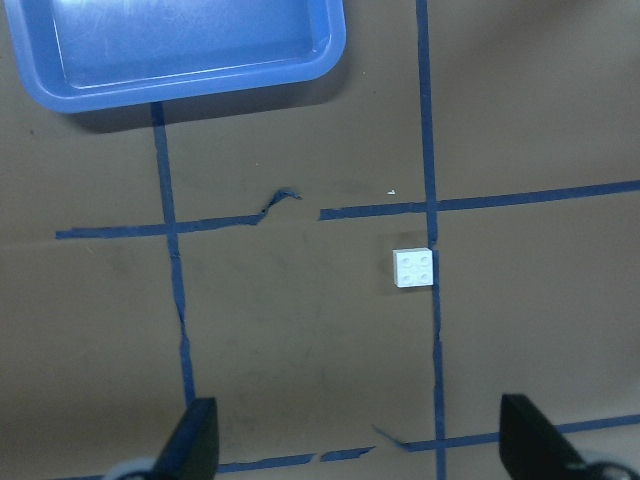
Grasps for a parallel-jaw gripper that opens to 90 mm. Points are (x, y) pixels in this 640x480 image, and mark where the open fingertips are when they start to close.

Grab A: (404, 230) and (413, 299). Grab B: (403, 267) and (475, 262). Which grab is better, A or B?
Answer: A

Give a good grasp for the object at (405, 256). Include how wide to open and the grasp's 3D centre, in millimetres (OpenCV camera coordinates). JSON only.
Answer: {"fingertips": [[381, 269], [438, 262]], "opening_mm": 53, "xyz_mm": [81, 24, 430]}

